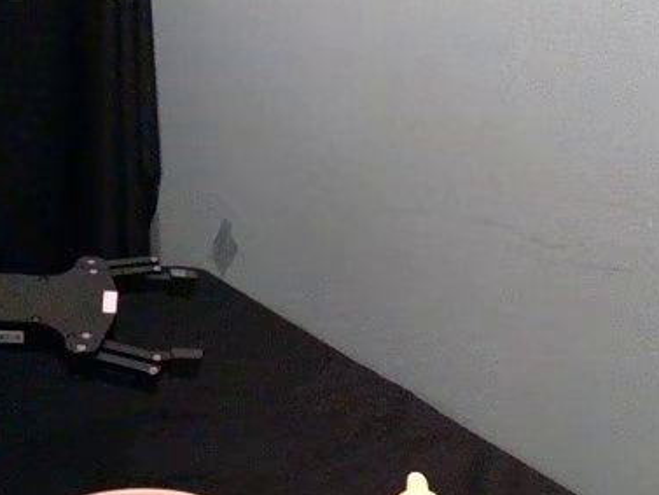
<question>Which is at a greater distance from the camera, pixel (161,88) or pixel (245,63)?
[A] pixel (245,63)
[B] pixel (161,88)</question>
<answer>[B] pixel (161,88)</answer>
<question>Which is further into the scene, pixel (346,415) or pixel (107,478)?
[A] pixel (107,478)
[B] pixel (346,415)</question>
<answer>[B] pixel (346,415)</answer>
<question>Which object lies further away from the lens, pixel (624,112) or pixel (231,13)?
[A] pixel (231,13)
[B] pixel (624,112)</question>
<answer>[A] pixel (231,13)</answer>
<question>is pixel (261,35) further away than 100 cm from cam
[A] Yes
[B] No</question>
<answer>[B] No</answer>
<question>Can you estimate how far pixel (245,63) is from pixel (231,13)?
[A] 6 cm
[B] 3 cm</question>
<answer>[A] 6 cm</answer>
